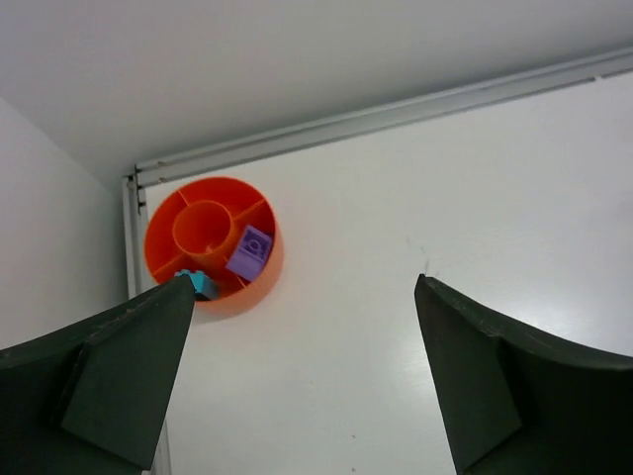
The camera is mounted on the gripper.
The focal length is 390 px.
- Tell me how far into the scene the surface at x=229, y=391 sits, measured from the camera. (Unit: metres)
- 0.450 m.
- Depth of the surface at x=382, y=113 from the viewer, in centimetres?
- 59.0 cm.
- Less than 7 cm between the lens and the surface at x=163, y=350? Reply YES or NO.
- NO.
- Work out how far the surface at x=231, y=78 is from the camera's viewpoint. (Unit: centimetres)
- 48.2 cm.
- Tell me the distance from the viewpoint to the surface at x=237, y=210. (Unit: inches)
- 19.8 in.
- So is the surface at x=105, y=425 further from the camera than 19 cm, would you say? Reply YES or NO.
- NO.
